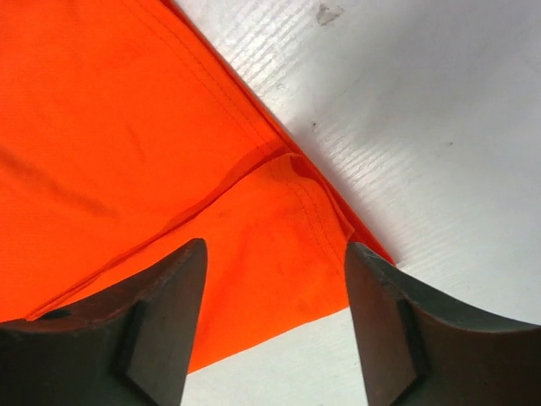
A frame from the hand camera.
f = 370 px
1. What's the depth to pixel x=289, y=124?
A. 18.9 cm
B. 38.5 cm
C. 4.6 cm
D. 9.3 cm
A
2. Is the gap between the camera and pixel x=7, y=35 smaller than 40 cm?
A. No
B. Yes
B
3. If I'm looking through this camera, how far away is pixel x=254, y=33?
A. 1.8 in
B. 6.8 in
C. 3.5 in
B
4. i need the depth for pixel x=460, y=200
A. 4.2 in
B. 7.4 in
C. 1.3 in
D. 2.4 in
B
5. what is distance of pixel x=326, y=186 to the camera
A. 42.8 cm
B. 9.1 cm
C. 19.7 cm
C
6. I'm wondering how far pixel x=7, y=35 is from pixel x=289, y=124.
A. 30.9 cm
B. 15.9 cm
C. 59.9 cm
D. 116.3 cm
B
